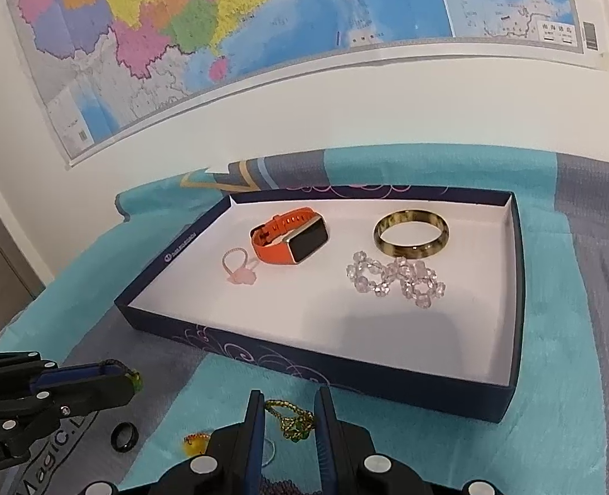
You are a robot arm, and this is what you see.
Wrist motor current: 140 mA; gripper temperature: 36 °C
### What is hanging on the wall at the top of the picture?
A colourful map

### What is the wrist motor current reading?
The wrist motor current is 140 mA.

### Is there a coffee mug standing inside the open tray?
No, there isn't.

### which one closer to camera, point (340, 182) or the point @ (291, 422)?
the point @ (291, 422)

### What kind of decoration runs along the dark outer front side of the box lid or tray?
It has thin, curly swirl lines in a pinkish-purple colour.

